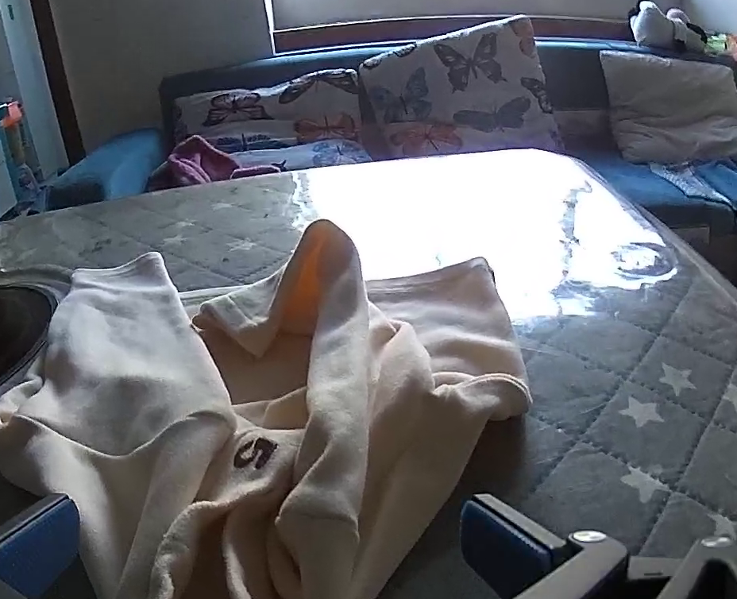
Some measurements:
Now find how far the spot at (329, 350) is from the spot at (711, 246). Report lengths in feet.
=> 5.3 ft
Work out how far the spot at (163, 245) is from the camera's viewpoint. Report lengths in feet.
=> 1.7 ft
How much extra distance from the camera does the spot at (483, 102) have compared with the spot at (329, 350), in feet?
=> 5.2 ft
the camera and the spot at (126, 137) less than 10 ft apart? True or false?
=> true
